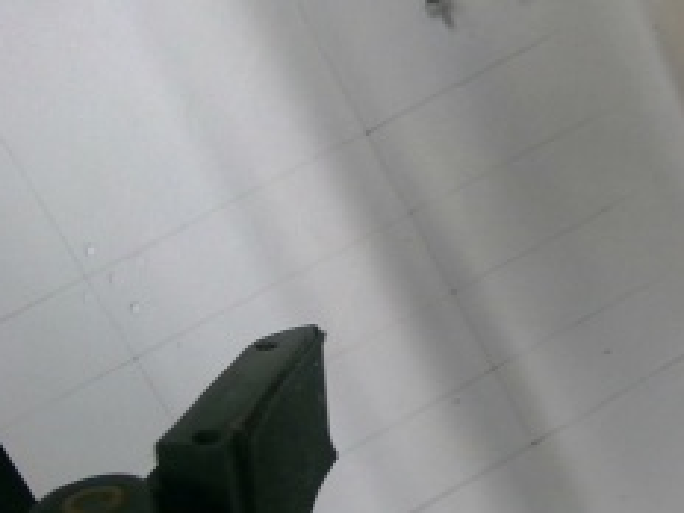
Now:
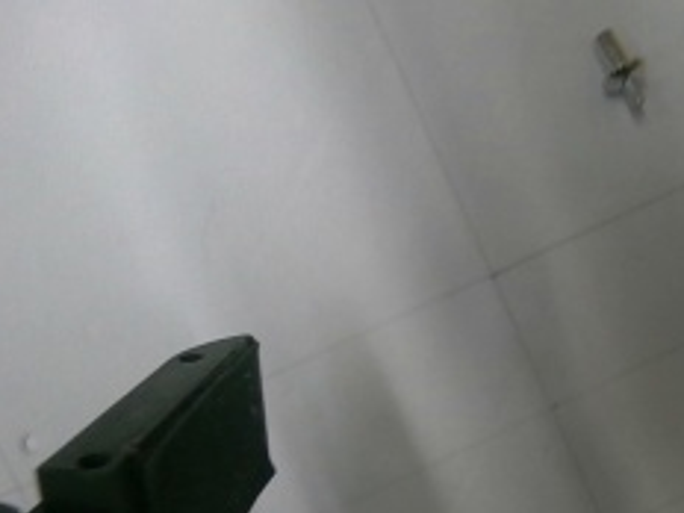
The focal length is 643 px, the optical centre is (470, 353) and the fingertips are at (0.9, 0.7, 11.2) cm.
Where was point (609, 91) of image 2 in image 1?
[430, 11]
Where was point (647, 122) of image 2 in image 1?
[458, 29]
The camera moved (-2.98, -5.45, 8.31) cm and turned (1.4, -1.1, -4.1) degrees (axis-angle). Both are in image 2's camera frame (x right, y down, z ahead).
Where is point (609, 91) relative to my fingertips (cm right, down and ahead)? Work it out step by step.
In image 1: (430, 11)
Lens distortion: small
Corrected for the turn = (430, 11) rotated by (-1.4, 1.1, 4.1) degrees = (466, 30)
Disparity in x = 466 − 609 = -143 px
Pixels from centre = 466 − 470 = -4 px
Depth = (focal length × move right − pixels from centre × move ahead) ÷ disparity = (643 × (-2.98) − (-4) × 8.31) ÷ (-143) = (-1916.14 − (-33.24)) ÷ (-143) = -1882.9 ÷ (-143) = 13.2 cm
Right of the camera = (x − centre x) × depth ÷ focal length = (609 − 470) × 13.2 ÷ 643 = 2.9 cm
Down from the camera = (y − centre y) × depth ÷ focal length = (91 − 353) × 13.2 ÷ 643 = -5.4 cm
Offset = (right, down, depth) − fingertips = (2.9, -5.4, 13.2) − (0.9, 0.7, 11.2) = (2.0, -6.1, 2.0) cm
Is that point where the fingertips would close? no
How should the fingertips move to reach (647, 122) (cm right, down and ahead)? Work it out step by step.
In image 1: (458, 29)
Lens distortion: small
Corrected for the turn = (458, 29) rotated by (-1.4, 1.1, 4.1) degrees = (493, 49)
Disparity in x = 493 − 647 = -154 px
Pixels from centre = 493 − 470 = 23 px
Depth = (focal length × move right − pixels from centre × move ahead) ÷ disparity = (643 × (-2.98) − 23 × 8.31) ÷ (-154) = (-1916.14 − 191.13) ÷ (-154) = -2107.27 ÷ (-154) = 13.7 cm
Right of the camera = (x − centre x) × depth ÷ focal length = (647 − 470) × 13.7 ÷ 643 = 3.8 cm
Down from the camera = (y − centre y) × depth ÷ focal length = (122 − 353) × 13.7 ÷ 643 = -4.9 cm
Offset = (right, down, depth) − fingertips = (3.8, -4.9, 13.7) − (0.9, 0.7, 11.2) = (2.9, -5.6, 2.5) cm
Is that point where the fingertips would close? no
